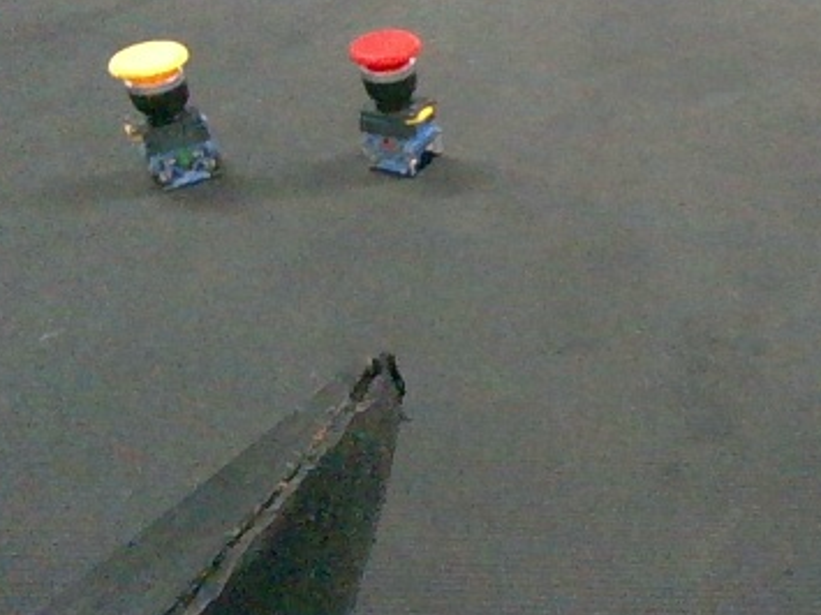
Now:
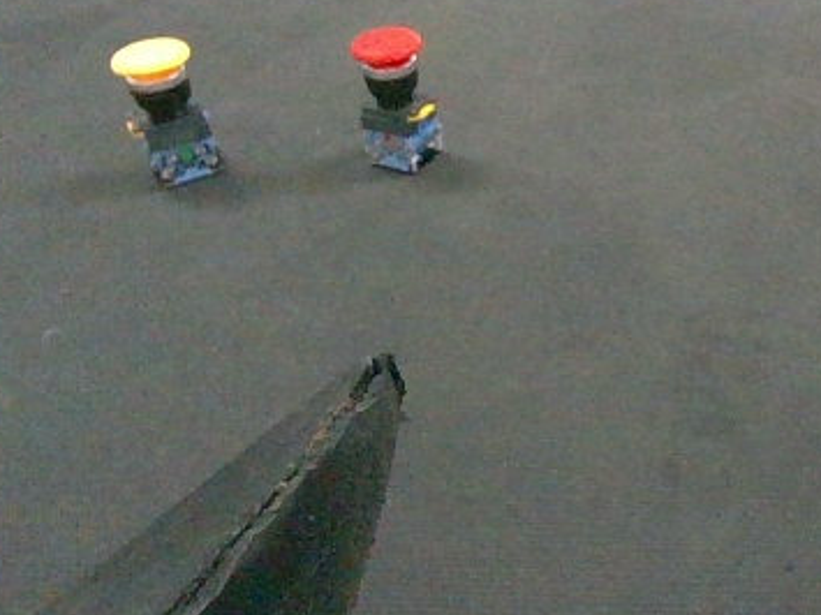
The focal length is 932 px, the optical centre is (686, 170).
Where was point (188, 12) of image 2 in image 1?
[186, 15]
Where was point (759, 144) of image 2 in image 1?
[758, 147]
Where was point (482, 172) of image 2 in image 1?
[480, 174]
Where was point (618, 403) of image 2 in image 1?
[617, 407]
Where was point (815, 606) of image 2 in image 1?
[814, 611]
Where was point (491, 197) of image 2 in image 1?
[490, 200]
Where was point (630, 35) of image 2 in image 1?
[629, 38]
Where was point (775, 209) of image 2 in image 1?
[775, 211]
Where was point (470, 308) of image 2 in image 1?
[469, 311]
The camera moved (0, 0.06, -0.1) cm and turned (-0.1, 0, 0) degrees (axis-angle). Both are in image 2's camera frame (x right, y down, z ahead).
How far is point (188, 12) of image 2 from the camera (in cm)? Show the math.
Match in image 1: (186, 15)
Lens distortion: small
With the camera's turn undone = (186, 15) rotated by (0.1, 0, 0) degrees = (186, 13)
Shift in x = 186 − 188 = -2 px, too small to triangulate
Depth by eye ≈ 77.0 cm
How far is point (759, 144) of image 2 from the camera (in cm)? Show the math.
Match in image 1: (758, 147)
Lens distortion: small
With the camera's turn undone = (758, 147) rotated by (0.1, 0, 0) degrees = (758, 145)
Shift in x = 758 − 759 = -1 px, too small to triangulate
Depth by eye ≈ 59.2 cm
